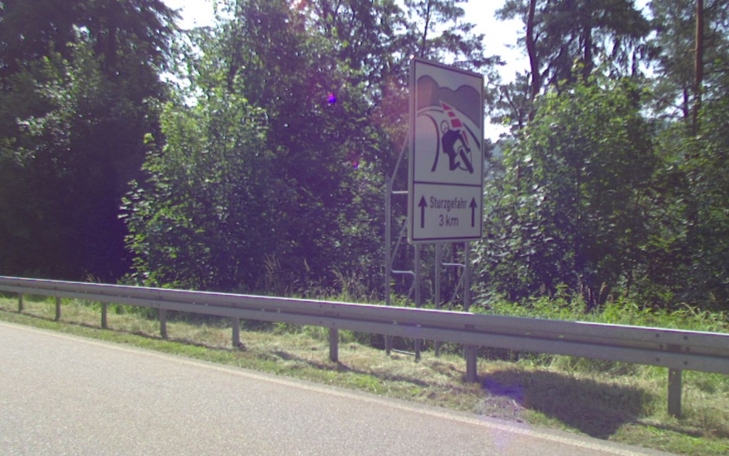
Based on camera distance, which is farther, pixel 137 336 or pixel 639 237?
pixel 639 237

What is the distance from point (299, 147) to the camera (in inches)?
895

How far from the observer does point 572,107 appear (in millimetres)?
14051

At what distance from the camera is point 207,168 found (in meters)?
15.5

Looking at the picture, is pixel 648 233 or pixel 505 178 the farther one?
pixel 505 178

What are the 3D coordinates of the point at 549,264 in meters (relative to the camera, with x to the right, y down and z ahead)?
(3.76, 0.70, 13.36)

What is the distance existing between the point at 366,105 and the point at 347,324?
52.3 feet

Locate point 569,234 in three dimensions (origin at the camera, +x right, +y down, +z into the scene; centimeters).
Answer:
(485, 15, 1562)

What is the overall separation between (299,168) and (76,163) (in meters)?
9.48

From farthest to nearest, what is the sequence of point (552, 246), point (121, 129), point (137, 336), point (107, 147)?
point (107, 147), point (121, 129), point (552, 246), point (137, 336)

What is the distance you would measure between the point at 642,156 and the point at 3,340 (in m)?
12.3

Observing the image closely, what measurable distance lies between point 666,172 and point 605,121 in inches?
109

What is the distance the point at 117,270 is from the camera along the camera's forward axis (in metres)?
28.2

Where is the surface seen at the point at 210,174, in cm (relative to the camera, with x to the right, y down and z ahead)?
(-363, -123, 1582)

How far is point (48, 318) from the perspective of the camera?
13306 millimetres

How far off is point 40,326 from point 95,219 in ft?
42.8

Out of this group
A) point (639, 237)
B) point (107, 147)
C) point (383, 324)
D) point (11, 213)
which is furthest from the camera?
point (107, 147)

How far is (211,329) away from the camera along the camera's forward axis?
12.3m

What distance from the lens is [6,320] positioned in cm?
1356

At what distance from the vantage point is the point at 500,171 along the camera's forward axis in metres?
49.6

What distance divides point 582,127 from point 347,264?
951 cm

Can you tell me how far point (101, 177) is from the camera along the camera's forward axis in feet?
77.2

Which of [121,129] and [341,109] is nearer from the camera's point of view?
[341,109]
